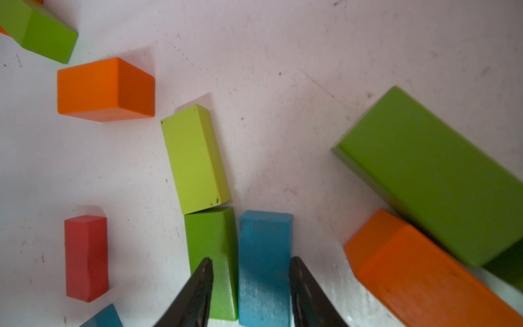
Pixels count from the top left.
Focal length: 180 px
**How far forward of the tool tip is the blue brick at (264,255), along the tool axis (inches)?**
0.3in.

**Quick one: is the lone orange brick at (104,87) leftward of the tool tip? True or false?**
true

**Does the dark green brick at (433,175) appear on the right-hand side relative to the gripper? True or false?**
true

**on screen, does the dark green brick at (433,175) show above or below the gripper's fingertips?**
The dark green brick at (433,175) appears above the gripper's fingertips in the frame.

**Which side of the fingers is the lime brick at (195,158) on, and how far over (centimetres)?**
About 3.6cm left.

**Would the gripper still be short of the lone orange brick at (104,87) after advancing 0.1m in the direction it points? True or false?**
false

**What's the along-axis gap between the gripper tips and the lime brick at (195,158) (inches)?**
Approx. 1.6in.

